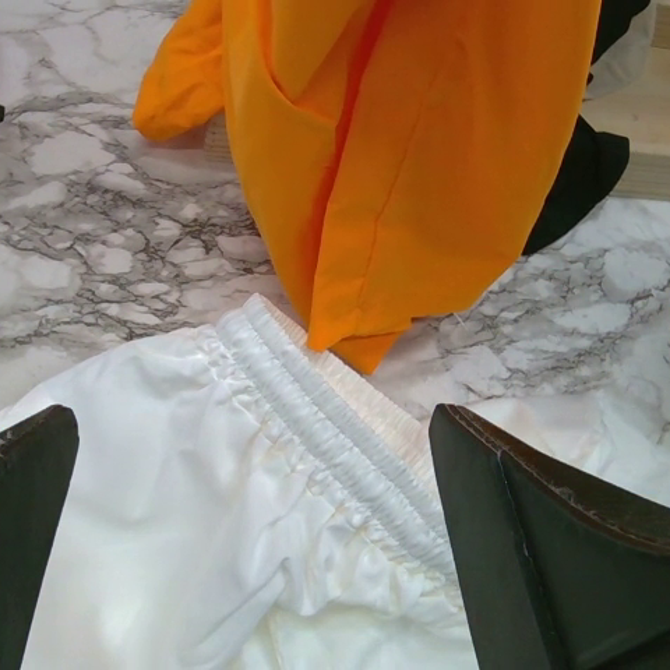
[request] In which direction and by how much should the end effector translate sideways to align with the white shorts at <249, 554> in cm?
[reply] 0.9 centimeters left
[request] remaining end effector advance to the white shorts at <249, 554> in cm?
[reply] 2.0 centimeters
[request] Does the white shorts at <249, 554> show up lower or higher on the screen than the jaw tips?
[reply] lower
